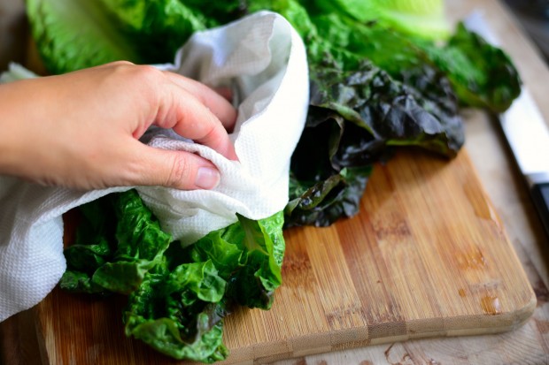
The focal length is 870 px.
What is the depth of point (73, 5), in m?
0.742
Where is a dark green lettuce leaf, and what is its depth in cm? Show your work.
Pixel: (363, 134)
Opposite edges: (285, 210), (441, 74)
Apparent size = sqrt((441 - 285)**2 + (210 - 74)**2) = 207 px
Actual size ~ 15.9 cm
Depth = focal length * actual size / apparent size = 870 * 15.9 / 207 = 66.8 cm
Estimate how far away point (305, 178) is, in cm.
66.7
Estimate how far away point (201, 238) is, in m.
0.599
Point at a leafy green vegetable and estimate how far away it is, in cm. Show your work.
Pixel: (173, 273)
Opposite edges: (65, 252), (273, 292)
Apparent size = sqrt((273 - 65)**2 + (292 - 252)**2) = 212 px
Actual size ~ 14.1 cm
Depth = focal length * actual size / apparent size = 870 * 14.1 / 212 = 57.9 cm
